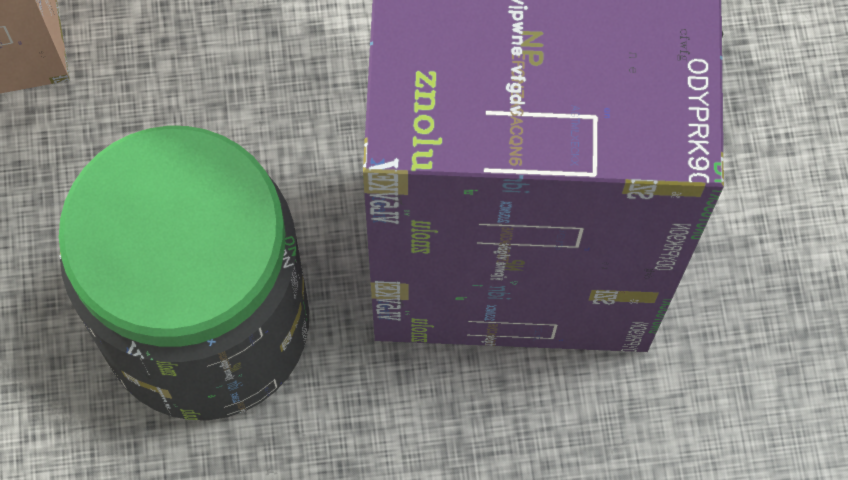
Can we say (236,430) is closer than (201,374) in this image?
No

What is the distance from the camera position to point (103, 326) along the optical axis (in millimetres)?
560

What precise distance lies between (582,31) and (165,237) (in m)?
0.143

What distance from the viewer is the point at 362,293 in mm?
655

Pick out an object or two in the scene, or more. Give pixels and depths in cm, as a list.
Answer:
- box (538,167): 49.0 cm

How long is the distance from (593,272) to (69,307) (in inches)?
7.88

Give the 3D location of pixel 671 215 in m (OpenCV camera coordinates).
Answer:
(0.069, -0.007, 0.513)

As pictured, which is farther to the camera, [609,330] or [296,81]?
[296,81]

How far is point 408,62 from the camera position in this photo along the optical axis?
1.640ft

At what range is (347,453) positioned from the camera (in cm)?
63.6

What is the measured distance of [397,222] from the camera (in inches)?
20.77

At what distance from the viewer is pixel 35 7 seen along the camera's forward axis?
0.622 metres

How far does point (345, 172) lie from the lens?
67.0 cm

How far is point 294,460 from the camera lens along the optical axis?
2.084ft

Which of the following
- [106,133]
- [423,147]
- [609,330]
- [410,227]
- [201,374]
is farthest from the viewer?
[106,133]

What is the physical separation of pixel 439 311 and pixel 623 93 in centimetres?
13.9

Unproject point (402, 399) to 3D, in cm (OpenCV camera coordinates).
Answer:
(-0.8, 5.6, 64.3)

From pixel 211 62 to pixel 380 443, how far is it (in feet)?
0.521
